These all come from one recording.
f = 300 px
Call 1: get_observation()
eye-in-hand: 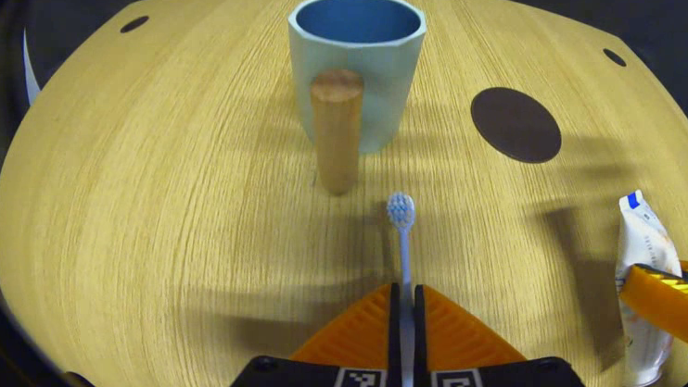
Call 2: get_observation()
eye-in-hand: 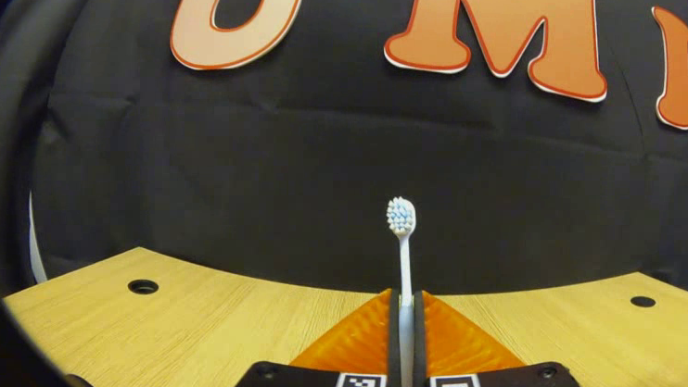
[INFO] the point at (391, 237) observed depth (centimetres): 46
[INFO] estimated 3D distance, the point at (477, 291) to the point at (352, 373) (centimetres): 49
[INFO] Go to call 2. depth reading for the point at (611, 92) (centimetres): 33
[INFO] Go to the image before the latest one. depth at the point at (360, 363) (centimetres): 8
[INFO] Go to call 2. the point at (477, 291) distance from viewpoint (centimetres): 48
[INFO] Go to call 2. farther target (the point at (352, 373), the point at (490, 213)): point at (490, 213)
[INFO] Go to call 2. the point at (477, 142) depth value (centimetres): 40
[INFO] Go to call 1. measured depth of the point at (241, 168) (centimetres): 21
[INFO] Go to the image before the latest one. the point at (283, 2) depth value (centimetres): 33
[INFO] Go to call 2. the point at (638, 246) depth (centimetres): 41
